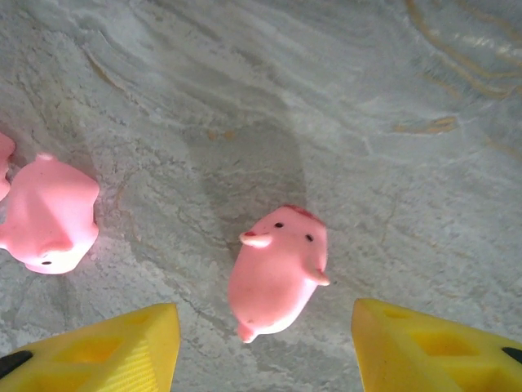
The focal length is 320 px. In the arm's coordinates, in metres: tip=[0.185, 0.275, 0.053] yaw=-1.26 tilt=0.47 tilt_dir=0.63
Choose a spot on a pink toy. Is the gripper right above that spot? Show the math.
Pink toy: pixel (278, 271)
Where the gripper would land: (273, 298)
Error right in the picture ~ 0.002 m
Error up in the picture ~ 0.009 m
Picture right, in the arm's axes = (cos(yaw), sin(yaw)) = (cos(-1.26), sin(-1.26)) = (0.306, -0.952)
Picture up, in the arm's axes = (-sin(yaw), cos(yaw)) = (0.952, 0.306)
Move = error right * picture right + error up * picture up = 0.002 * (0.306, -0.952) + 0.009 * (0.952, 0.306) = (0.009, 0.001) m
New position = tip + move = (0.185, 0.275) + (0.009, 0.001) = (0.194, 0.276) m
Length of the move = sqrt(0.009**2 + 0.001**2) = 0.009 m
Lined up (within 0.02 m)? 0.009 < 0.02, so yes
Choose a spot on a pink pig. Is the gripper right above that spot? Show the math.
Pink pig: pixel (6, 143)
Where the gripper would land: (273, 298)
Error right in the picture ~ -0.118 m
Error up in the picture ~ 0.061 m
Picture right, in the arm's axes = (cos(yaw), sin(yaw)) = (cos(-1.26), sin(-1.26)) = (0.306, -0.952)
Picture up, in the arm's axes = (-sin(yaw), cos(yaw)) = (0.952, 0.306)
Move = error right * picture right + error up * picture up = -0.118 * (0.306, -0.952) + 0.061 * (0.952, 0.306) = (0.022, 0.131) m
New position = tip + move = (0.185, 0.275) + (0.022, 0.131) = (0.207, 0.406) m
Length of the move = sqrt(0.022**2 + 0.131**2) = 0.133 m
Lined up (within 0.02 m)? 0.133 >= 0.02, so no
